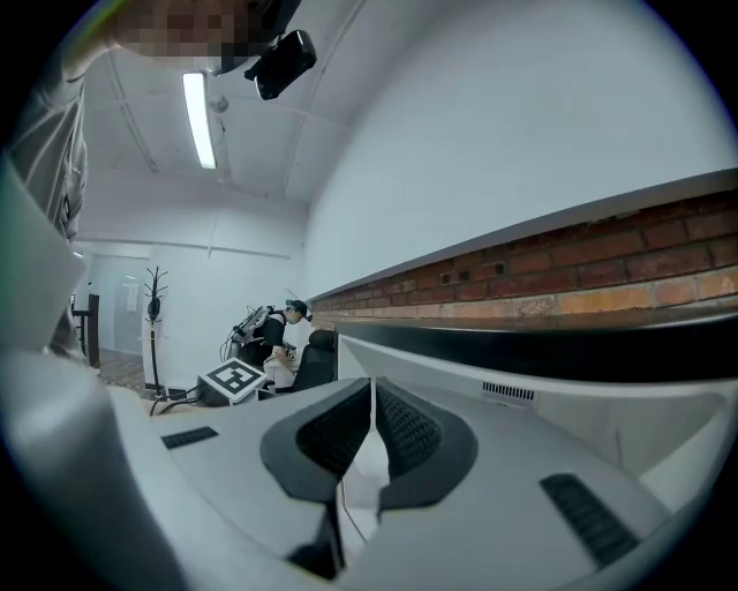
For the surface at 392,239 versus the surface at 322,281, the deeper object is the surface at 322,281.
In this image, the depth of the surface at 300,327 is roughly 2.48 m.
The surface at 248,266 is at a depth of 2.25 m.
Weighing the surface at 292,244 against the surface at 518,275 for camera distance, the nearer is the surface at 518,275.
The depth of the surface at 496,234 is 0.34 m.
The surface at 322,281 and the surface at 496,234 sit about 1.38 m from each other.
